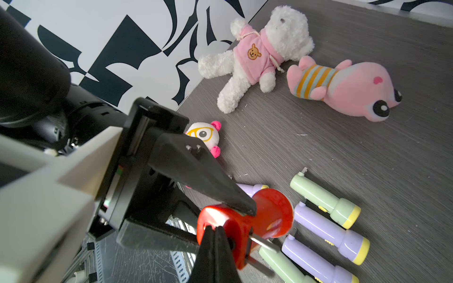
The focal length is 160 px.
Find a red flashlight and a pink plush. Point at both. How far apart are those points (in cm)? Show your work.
Red flashlight: at (271, 224), depth ≈ 12.3 cm
Pink plush: at (356, 89), depth ≈ 29.4 cm
Gap in the image plane ≈ 26.4 cm
Depth gap = 29.4 - 12.3 = 17.1 cm
Distance = √(gap in the image plane² + depth gap²) = √(26.4² + 17.1²) = 31.5 cm
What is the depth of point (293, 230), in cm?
34.8
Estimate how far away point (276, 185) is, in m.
0.400
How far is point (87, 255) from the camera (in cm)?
67.9
